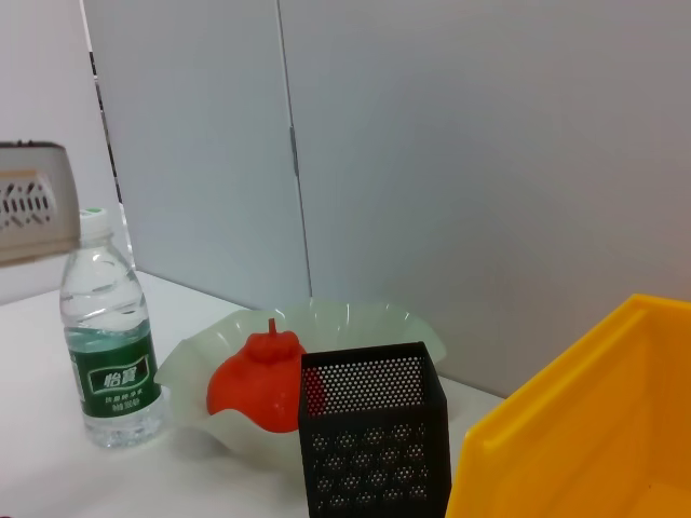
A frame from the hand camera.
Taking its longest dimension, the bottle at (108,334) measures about 177mm.
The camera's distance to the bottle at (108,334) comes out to 469mm.
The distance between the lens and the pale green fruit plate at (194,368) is 516mm.
